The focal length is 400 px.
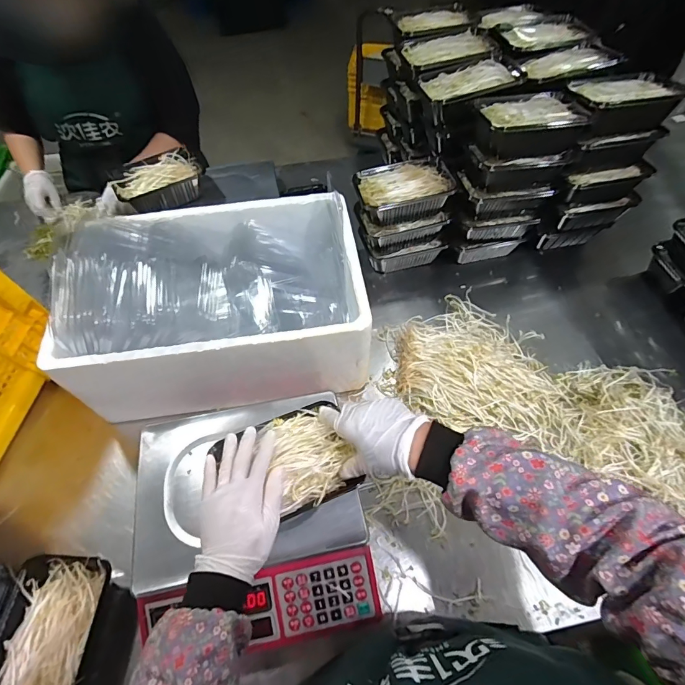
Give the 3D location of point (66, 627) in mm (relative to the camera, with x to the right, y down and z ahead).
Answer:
(-349, 359, 486)

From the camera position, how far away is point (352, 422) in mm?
445

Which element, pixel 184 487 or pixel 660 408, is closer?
pixel 184 487

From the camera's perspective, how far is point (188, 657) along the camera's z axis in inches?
12.75

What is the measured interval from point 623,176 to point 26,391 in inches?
46.11

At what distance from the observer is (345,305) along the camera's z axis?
2.355ft

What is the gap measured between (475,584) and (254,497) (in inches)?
14.06

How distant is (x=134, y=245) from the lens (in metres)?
0.67

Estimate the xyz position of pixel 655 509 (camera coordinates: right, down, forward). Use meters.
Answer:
(0.248, 0.133, 0.327)

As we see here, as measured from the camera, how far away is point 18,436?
674mm

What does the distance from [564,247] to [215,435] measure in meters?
0.86

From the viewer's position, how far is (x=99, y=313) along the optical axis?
1.644 feet

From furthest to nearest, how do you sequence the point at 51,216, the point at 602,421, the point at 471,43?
1. the point at 51,216
2. the point at 471,43
3. the point at 602,421

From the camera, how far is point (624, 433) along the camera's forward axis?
0.66 meters

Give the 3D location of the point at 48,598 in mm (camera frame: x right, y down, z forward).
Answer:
(-387, 338, 506)

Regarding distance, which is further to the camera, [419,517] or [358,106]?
[358,106]

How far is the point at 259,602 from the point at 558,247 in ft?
3.02

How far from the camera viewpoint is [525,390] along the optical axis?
2.375ft

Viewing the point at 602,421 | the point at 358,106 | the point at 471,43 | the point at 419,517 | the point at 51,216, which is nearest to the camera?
the point at 419,517

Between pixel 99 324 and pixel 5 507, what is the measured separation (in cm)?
41.6

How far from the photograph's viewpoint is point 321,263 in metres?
0.72

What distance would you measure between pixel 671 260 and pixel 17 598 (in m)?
1.23

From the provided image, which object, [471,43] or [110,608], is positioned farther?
[471,43]
